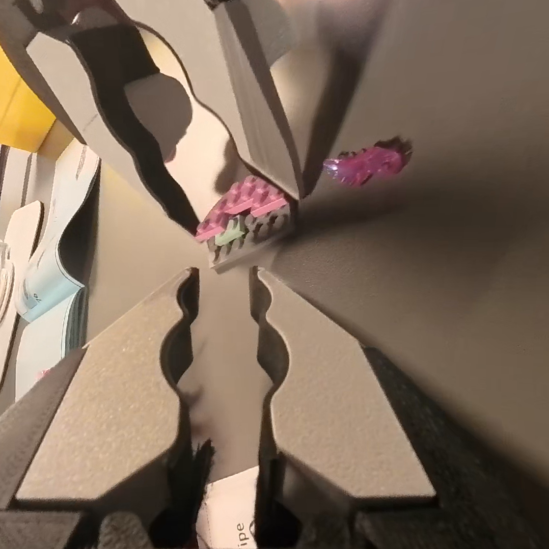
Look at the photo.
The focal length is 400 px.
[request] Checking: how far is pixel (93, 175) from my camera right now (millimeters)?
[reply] 318 millimeters
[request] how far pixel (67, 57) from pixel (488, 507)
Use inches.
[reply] 7.2 inches
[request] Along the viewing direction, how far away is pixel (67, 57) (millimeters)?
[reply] 149 millimeters
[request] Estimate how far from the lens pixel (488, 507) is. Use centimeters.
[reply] 6.4 centimeters
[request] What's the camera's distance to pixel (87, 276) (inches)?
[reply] 11.4 inches
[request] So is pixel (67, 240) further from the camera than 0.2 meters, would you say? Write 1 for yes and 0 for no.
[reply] 1
